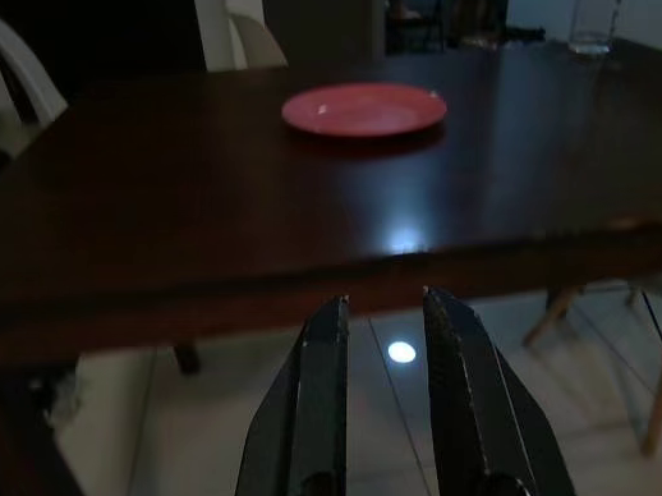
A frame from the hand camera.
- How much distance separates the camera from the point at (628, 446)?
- approximately 101 cm
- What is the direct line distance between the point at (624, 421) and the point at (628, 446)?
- approximately 7 cm
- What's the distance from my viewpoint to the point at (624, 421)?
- approximately 107 cm
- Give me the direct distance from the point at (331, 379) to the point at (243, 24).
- approximately 126 cm
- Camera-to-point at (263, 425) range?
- approximately 8 cm
